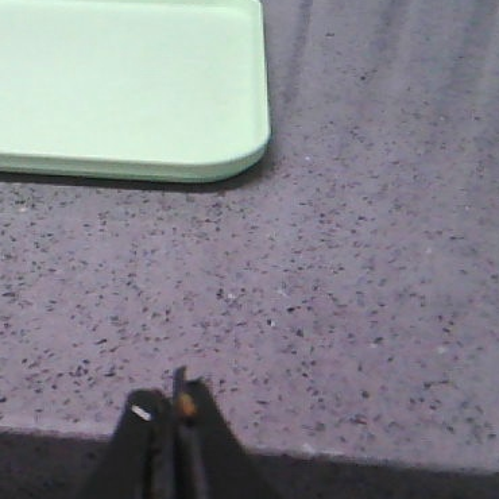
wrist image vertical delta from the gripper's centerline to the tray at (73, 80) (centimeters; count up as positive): 3.3
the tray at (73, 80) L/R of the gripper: left
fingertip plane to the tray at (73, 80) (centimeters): 27.8
